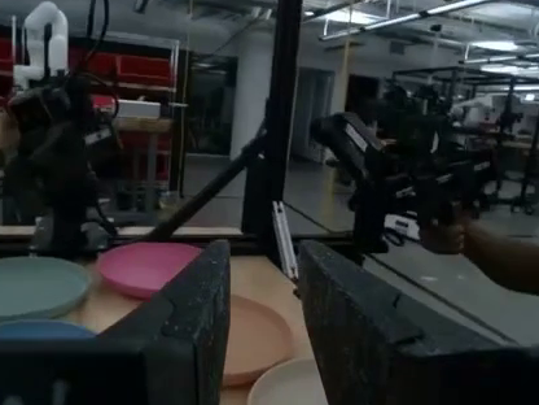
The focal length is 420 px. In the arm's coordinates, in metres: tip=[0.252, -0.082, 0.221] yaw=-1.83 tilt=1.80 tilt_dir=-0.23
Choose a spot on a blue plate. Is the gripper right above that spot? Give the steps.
Blue plate: at (21, 329)
Where the gripper would land: below the image
Gap right in the image ≈ -0.222 m
Gap up in the image ≈ 0.322 m
Image right, in the arm's axes = (cos(yaw), sin(yaw)) = (cos(-1.83), sin(-1.83)) = (-0.256, -0.967)
Image up, in the arm's axes = (-sin(yaw), cos(yaw)) = (0.967, -0.256)
Move = gap right · image right + gap up · image up = -0.222 · (-0.256, -0.967) + 0.322 · (0.967, -0.256) = (0.368, 0.132) m
Target = tip + move = (0.252, -0.082) + (0.368, 0.132) = (0.620, 0.050) m
Distance to move = √(0.368² + 0.132²) = 0.391 m
Lined up (within 0.02 m)? 0.391 ≥ 0.02, so no
